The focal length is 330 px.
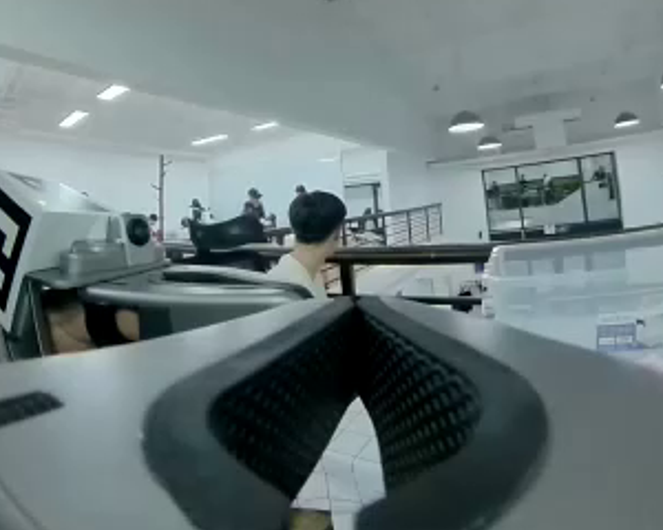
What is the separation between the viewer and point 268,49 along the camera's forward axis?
2.83 meters

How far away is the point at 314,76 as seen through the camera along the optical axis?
346.5 centimetres

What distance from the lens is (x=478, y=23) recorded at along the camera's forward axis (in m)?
3.34

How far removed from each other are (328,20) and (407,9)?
102.3 centimetres

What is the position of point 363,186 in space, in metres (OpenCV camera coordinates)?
(0.555, -1.340, 5.710)

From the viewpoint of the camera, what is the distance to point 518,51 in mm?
3973

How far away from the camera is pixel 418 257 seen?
1.40 m

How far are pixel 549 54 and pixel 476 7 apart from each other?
1977 millimetres

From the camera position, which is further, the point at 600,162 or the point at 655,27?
the point at 600,162

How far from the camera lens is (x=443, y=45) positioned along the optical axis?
3.95 meters

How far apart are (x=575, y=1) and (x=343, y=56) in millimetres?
3242

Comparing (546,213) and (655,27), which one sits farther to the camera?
(546,213)

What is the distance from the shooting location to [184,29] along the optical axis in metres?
2.11

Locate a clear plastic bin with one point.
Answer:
(626, 270)

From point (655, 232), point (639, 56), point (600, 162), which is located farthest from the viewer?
point (600, 162)

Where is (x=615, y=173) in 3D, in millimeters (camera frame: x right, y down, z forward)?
(5755, -1397, 5275)

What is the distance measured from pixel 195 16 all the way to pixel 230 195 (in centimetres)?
444.1

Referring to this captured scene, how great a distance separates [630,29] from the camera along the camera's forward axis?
9.716ft
